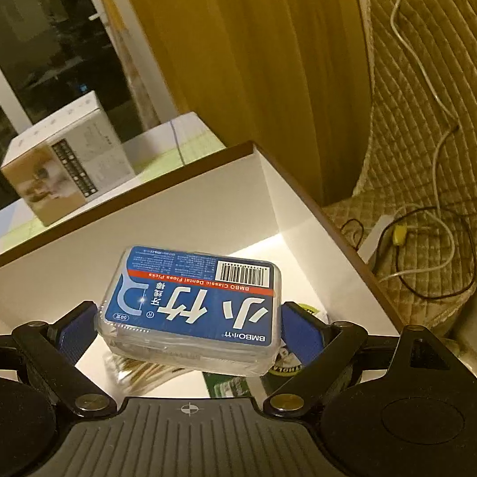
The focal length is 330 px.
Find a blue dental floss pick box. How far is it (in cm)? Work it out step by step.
Pixel: (198, 311)
Edge pixels: (104, 300), (280, 322)
Span in pixels = √((280 - 104)² + (322 - 300)²) = 177 px
Real span ≈ 7.2 cm
Distance = focal length · real span / span in pixels = 330 · 7.2 / 177 = 13.4 cm
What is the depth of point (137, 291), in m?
0.14
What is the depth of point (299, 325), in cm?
10.9
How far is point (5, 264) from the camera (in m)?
0.29
